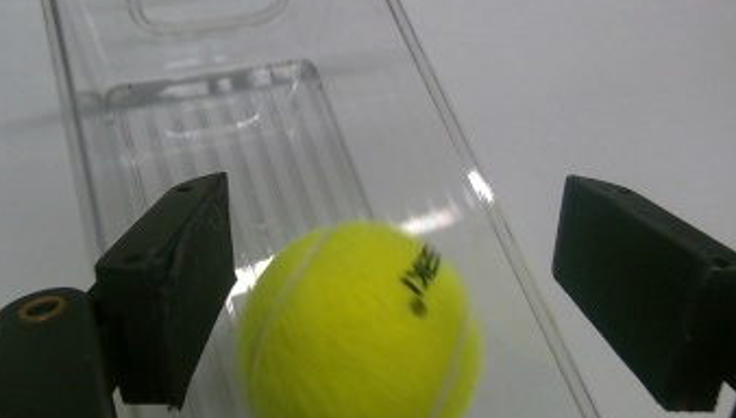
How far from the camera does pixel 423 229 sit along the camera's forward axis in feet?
0.694

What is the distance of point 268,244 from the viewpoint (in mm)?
192

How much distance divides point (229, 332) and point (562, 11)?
26.2 cm

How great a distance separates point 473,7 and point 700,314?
0.236m

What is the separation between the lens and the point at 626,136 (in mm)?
263

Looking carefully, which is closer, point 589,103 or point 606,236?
point 606,236

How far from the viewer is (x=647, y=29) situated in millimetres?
302

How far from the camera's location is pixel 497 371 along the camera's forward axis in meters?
0.196

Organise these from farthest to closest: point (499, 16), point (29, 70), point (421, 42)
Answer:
point (499, 16), point (421, 42), point (29, 70)

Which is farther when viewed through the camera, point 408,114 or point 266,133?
point 408,114

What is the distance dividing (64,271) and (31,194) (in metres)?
0.034

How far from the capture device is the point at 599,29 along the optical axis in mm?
290

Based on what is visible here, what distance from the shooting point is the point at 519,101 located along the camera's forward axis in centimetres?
25.3

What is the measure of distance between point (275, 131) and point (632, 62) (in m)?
0.220

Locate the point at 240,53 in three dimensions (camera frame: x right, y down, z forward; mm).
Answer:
(-60, -74, 219)

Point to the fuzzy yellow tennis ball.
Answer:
(360, 338)

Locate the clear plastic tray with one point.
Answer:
[212, 77]

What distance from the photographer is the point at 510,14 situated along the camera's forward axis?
275 millimetres

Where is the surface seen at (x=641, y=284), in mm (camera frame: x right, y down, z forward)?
(47, 13, 84)
